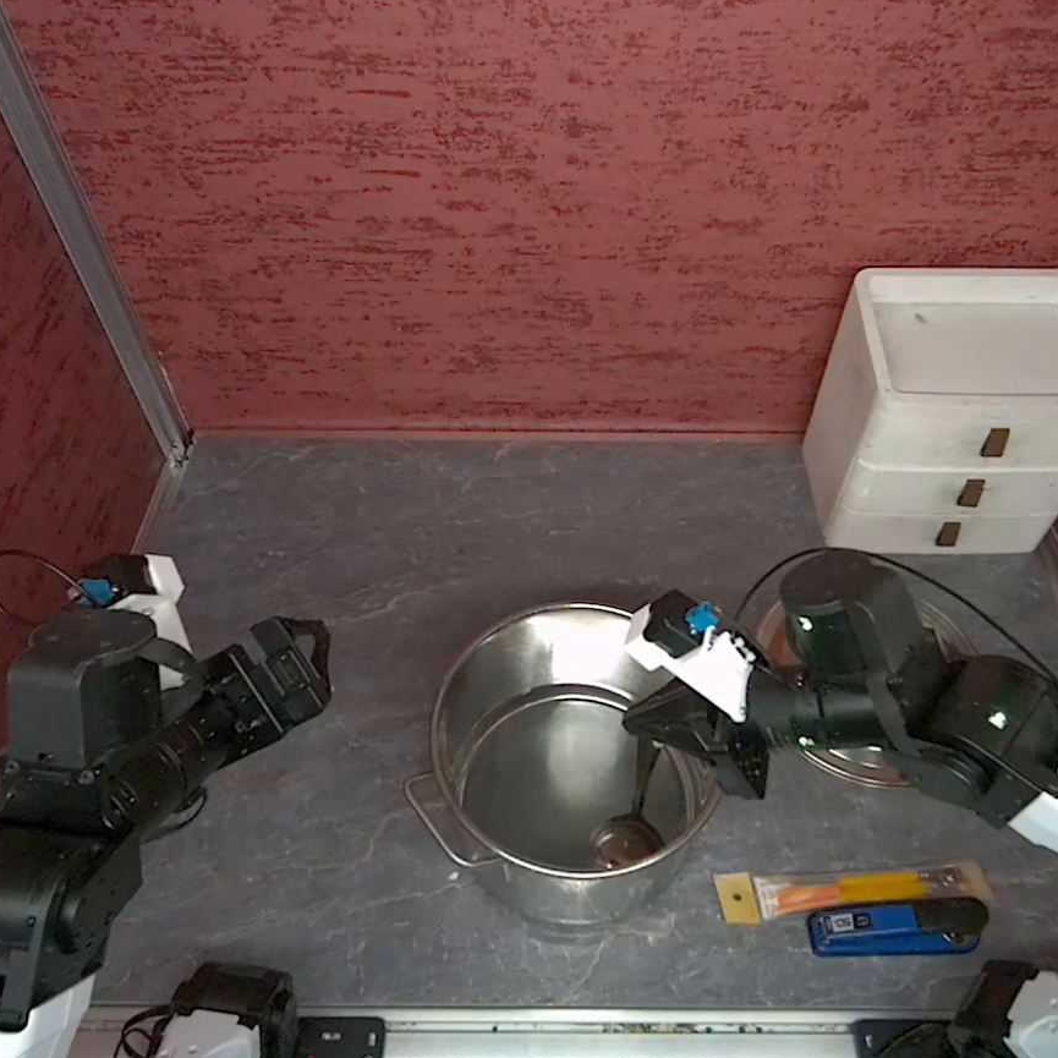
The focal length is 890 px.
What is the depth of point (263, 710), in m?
0.54
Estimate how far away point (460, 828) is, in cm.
71.5
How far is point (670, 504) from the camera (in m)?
1.16
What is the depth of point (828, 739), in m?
0.56
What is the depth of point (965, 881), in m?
0.85
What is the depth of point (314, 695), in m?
0.55
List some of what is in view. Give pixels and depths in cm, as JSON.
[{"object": "long metal spoon", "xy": [363, 805], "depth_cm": 90.5}, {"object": "white three-drawer box", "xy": [935, 449], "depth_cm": 98.9}, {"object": "orange packaged tool", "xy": [745, 900], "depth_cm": 83.5}, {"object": "blue box cutter", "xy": [917, 925], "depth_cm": 78.9}]
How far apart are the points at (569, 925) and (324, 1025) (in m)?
0.23
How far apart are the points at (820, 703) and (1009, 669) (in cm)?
11.2
